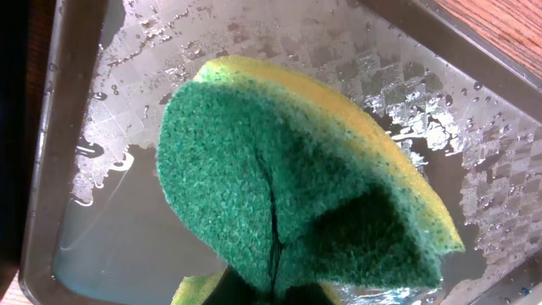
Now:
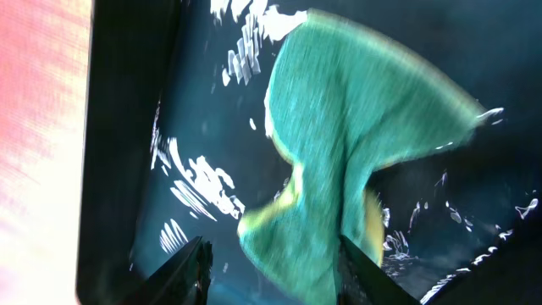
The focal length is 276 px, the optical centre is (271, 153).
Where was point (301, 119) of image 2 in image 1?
moved
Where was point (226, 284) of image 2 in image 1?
out of view
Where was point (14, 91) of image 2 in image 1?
out of view
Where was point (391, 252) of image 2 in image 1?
out of view
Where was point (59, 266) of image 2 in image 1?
out of view
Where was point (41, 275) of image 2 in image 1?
out of view
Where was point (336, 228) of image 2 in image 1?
out of view
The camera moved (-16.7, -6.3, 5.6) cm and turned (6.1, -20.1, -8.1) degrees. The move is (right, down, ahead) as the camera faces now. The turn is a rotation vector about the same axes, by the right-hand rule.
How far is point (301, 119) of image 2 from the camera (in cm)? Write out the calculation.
Match in image 1: it moved, so can't triangulate
Estimated depth ≈ 9.4 cm
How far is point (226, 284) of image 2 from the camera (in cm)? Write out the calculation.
Match in image 1: out of view, so can't triangulate
Estimated depth ≈ 18.4 cm
